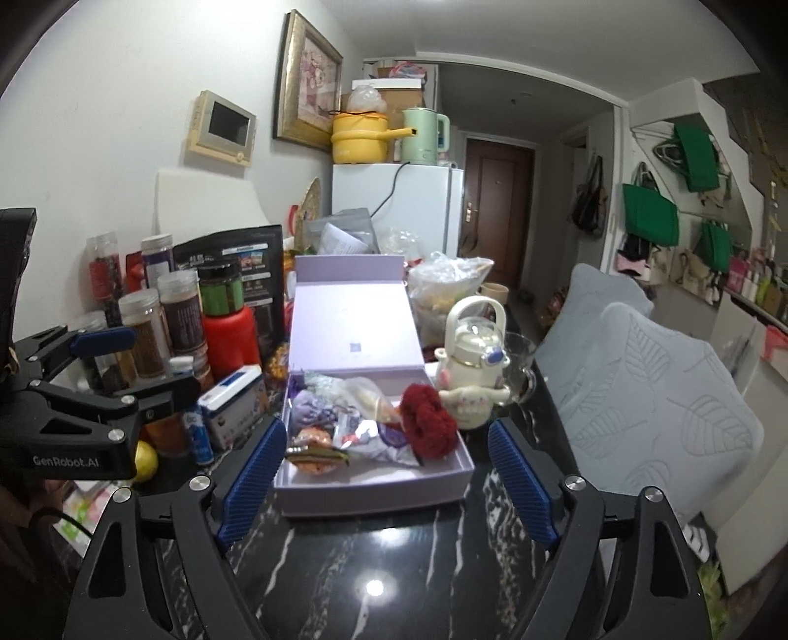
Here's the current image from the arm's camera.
The purple pouch, compared to the red fuzzy scrunchie, appears on the left side in the image.
In image terms, the vertical direction the open lavender box at x=375, y=488 must move to reach the white plush-covered bottle is up.
If the robot picked up the small burger-like soft toy, it would carry it to the white plush-covered bottle by moving it to the right in the frame.
